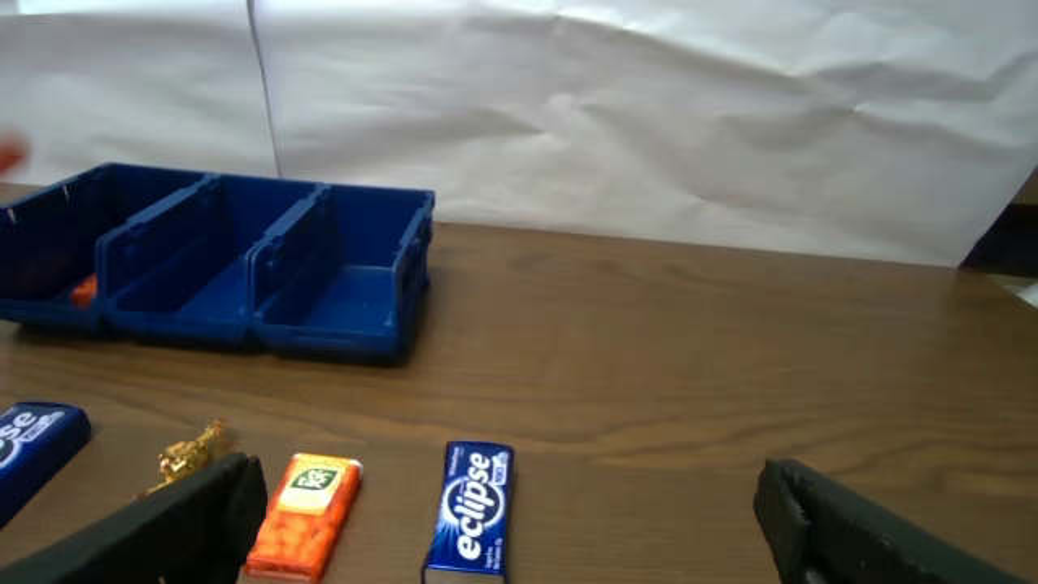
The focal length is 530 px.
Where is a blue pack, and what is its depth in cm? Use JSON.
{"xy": [466, 552], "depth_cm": 24.3}
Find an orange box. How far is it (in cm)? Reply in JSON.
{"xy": [312, 502], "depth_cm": 26.3}
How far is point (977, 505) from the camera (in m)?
0.32
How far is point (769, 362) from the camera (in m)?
0.43
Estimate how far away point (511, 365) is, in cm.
39.9
